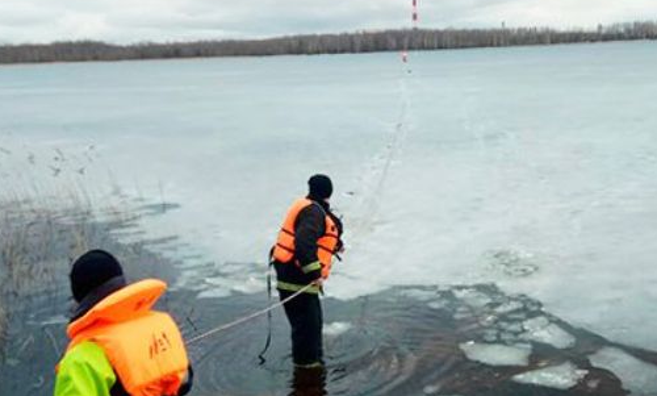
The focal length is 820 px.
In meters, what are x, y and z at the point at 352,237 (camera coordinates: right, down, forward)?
(0.28, 0.45, 9.35)

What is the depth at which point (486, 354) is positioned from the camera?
595 cm

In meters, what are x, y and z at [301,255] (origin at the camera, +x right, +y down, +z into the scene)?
(-0.17, 0.37, 5.29)

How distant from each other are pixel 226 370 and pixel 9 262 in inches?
144

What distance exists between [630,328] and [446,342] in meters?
1.44

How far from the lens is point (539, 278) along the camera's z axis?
7595mm

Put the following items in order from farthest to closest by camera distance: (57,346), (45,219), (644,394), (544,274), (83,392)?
(45,219)
(544,274)
(57,346)
(644,394)
(83,392)

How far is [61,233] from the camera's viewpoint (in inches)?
398

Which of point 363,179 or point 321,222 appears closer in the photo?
point 321,222

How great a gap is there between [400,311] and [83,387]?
465 centimetres

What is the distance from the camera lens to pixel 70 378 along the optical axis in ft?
8.38

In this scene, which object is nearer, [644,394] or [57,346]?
[644,394]

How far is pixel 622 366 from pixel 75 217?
24.9ft

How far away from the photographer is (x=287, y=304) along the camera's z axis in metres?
5.59

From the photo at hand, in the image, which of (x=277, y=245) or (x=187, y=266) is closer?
(x=277, y=245)

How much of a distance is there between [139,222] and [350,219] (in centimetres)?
271

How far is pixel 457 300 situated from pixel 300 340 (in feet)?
6.32

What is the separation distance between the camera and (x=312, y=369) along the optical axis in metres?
5.79

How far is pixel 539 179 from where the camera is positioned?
11910 mm

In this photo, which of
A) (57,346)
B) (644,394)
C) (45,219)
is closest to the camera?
(644,394)

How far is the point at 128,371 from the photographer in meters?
2.63

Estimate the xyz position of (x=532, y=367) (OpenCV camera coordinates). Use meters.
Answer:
(1.42, 1.18, 5.69)

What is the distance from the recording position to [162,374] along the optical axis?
9.05ft
